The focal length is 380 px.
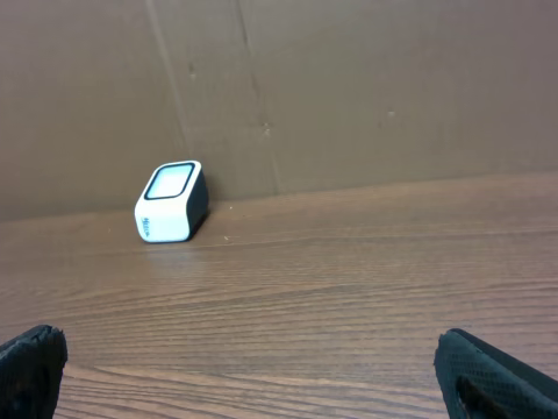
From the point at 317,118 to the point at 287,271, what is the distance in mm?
262

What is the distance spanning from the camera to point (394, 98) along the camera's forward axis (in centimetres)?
55.3

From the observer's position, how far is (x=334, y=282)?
415mm

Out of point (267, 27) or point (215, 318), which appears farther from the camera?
point (267, 27)

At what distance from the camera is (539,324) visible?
0.317 metres

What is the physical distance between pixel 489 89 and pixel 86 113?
661mm

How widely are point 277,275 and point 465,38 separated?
1.282 ft

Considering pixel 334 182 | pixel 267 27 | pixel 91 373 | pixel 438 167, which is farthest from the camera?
pixel 334 182

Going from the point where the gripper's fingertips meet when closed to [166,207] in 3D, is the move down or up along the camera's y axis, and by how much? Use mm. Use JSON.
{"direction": "up", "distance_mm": 37}

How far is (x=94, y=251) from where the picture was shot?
59.3 cm

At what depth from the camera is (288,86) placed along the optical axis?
57.6 cm

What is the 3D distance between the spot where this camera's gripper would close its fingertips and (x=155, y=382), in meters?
0.285

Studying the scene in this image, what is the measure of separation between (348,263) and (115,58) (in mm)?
505

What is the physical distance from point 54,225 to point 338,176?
1.888ft

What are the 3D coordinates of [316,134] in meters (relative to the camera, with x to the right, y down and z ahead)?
(0.059, -0.119, 0.601)

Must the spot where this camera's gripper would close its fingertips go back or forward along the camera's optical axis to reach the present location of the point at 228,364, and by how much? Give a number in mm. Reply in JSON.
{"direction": "forward", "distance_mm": 240}

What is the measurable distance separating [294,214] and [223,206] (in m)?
0.146

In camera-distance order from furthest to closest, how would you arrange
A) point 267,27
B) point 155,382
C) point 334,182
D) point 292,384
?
point 334,182
point 267,27
point 155,382
point 292,384

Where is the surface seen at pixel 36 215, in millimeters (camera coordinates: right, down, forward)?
(-562, 15, 839)

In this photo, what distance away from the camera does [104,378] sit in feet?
1.129

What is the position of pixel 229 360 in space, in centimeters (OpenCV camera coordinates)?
(-4.5, 13.7, 34.0)

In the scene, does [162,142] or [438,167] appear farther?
[162,142]

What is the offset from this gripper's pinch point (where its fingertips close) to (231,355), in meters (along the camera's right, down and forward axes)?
(-0.038, 0.099, 0.249)

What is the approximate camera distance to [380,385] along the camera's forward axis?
0.291 meters

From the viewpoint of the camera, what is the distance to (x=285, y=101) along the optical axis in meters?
0.588

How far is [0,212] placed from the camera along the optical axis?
867 mm
